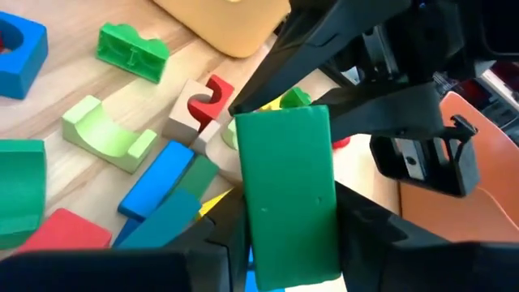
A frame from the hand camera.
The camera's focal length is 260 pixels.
To place the red block at (67, 232) at the green block at (284, 136), would a person move it down or up in the picture?
=> up
Is the green block at (284, 136) found to the left or right of the red block at (67, 232) in this wrist-cam image?
=> right
With respect to the camera, is the red block at (67, 232) moved farther or closer when it's brought to the green block at (284, 136)?
=> closer
